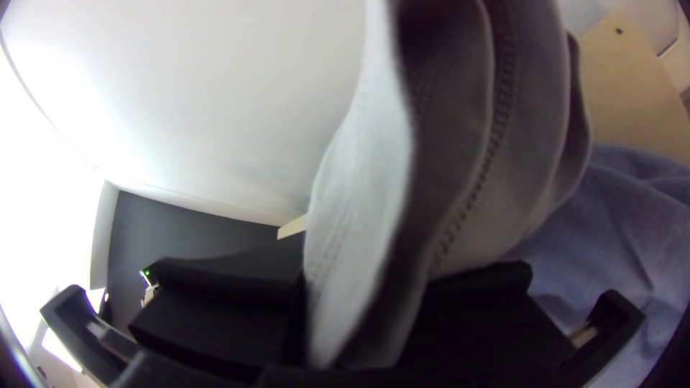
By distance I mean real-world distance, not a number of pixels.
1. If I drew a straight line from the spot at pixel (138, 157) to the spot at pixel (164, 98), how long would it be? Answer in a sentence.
The real-world distance between the spot at pixel (138, 157) and the spot at pixel (164, 98) is approximately 22.2 inches.
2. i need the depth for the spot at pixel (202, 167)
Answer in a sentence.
In camera coordinates, the spot at pixel (202, 167) has a depth of 31.0 inches.
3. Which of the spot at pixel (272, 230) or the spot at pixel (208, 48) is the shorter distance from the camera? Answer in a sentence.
Between the spot at pixel (208, 48) and the spot at pixel (272, 230), the nearer to the camera turns out to be the spot at pixel (208, 48).
